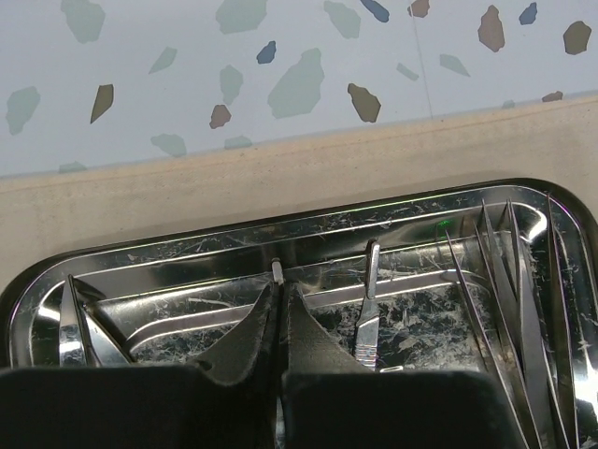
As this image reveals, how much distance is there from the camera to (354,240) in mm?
151

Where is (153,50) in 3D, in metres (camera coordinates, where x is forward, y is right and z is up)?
(0.157, -0.066, 0.077)

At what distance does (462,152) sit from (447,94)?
26 mm

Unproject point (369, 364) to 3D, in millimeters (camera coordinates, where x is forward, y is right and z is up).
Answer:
(151, 27, -57)

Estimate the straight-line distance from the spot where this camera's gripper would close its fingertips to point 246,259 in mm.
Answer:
19

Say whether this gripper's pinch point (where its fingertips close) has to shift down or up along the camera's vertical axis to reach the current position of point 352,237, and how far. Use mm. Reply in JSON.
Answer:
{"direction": "up", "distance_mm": 20}

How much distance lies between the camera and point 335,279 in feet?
0.51

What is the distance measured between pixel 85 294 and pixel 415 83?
165mm

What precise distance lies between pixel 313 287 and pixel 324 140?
0.207 feet

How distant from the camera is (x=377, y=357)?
15.1cm

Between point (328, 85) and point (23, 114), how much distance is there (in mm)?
132

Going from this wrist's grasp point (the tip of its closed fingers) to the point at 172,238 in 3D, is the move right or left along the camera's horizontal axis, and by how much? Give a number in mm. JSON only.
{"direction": "left", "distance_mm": 45}

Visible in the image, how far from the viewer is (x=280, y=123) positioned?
15.8cm

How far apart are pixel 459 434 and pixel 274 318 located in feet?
0.25

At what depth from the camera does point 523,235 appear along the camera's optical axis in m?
0.15

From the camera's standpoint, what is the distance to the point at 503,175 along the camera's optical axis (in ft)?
0.52

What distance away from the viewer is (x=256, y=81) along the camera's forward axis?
0.519ft

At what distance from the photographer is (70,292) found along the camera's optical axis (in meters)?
0.14

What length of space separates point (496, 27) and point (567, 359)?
0.480 ft

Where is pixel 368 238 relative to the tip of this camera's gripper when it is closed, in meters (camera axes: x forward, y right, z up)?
(0.002, 0.034, 0.020)

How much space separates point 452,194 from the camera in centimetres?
15.1

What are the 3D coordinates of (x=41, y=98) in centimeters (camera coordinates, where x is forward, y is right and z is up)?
(15.5, -11.4, 5.5)
